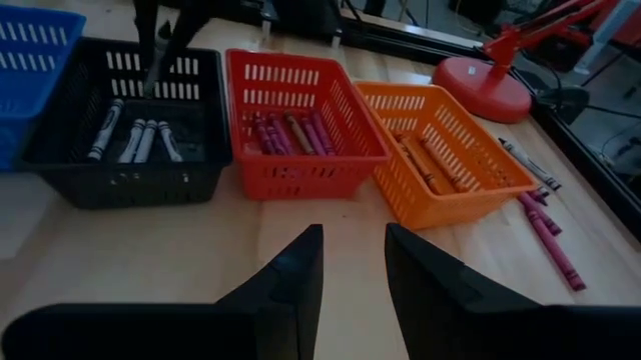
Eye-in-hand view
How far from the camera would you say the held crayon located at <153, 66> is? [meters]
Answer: 0.238 metres
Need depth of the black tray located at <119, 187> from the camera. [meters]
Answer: 0.198 metres
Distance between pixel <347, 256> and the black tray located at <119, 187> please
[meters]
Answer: 0.157 metres
